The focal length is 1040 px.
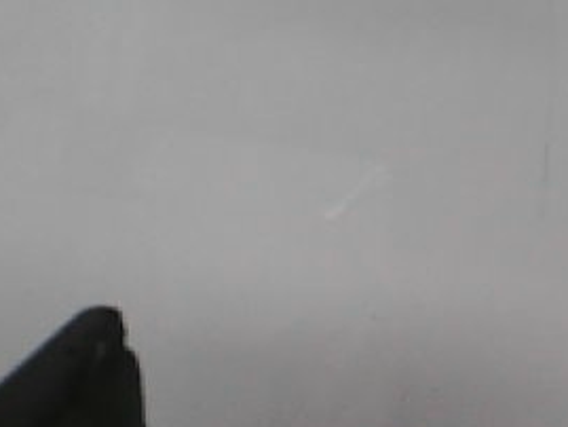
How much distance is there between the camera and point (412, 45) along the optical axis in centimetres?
30.6

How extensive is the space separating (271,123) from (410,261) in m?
0.067

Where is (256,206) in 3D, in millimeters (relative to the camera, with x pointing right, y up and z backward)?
(-9, 3, -352)

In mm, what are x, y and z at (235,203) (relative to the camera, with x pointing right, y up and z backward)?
(-16, 3, -353)

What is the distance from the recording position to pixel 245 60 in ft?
1.055

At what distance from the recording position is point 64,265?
386mm

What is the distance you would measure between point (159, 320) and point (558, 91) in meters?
0.169

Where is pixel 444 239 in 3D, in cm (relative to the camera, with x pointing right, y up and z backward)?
(5.3, -0.9, -34.2)

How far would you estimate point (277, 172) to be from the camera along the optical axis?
34.2cm

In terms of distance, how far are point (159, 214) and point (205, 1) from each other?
0.273 ft

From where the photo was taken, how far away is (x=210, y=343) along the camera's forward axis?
0.389m

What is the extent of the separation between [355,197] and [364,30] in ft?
0.197

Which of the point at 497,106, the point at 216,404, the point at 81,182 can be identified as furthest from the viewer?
the point at 216,404

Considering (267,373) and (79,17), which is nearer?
(79,17)

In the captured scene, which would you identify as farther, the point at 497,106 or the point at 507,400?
the point at 507,400

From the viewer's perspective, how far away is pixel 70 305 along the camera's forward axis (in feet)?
1.295

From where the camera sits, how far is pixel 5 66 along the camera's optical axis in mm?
345

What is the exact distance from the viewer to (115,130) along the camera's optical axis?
0.348m

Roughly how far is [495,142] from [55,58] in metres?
0.142

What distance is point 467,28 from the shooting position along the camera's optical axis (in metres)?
0.299

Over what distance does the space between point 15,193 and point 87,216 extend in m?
0.026

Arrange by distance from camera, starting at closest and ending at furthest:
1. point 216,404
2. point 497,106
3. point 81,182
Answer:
point 497,106
point 81,182
point 216,404

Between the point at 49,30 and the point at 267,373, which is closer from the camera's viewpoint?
the point at 49,30
